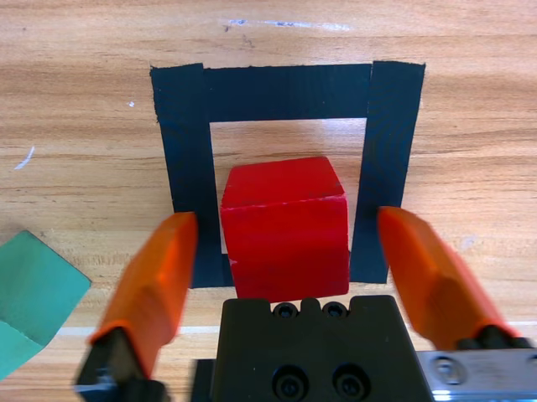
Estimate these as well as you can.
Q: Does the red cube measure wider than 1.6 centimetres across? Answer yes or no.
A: Yes.
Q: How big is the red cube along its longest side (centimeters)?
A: Approx. 5.5 centimetres.
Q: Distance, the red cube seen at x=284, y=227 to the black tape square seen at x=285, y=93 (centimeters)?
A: Approx. 5.5 centimetres.
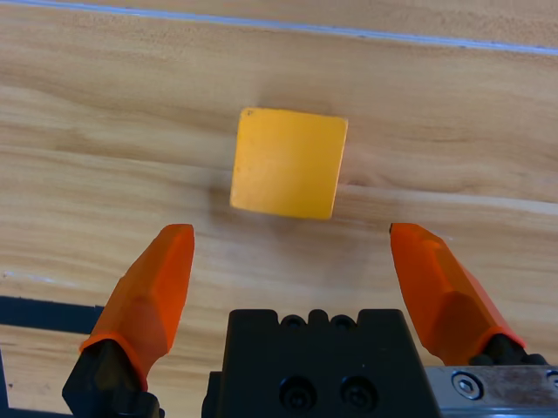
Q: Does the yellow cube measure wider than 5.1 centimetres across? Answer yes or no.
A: No.
